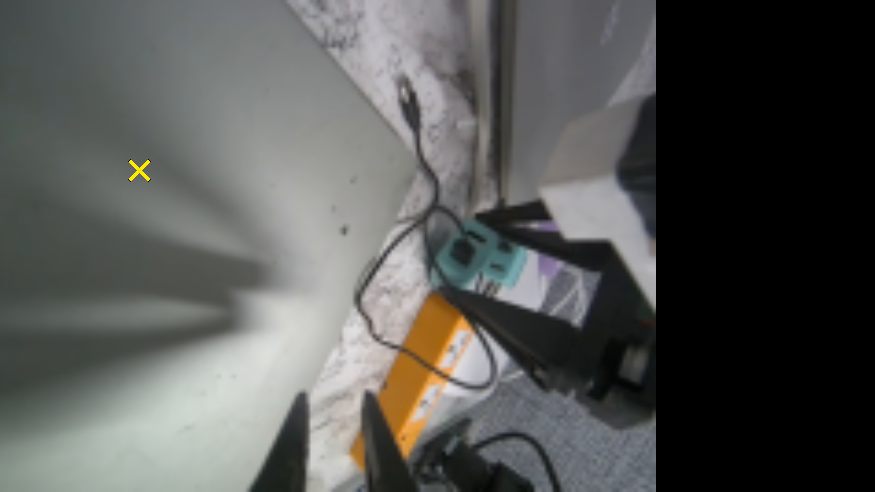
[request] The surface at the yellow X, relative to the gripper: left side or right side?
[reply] Left, no doubt.
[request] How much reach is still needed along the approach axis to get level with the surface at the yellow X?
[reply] Around 0.7cm to go.
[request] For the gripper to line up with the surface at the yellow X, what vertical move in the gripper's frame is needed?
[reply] The surface at the yellow X is 7.4cm up.
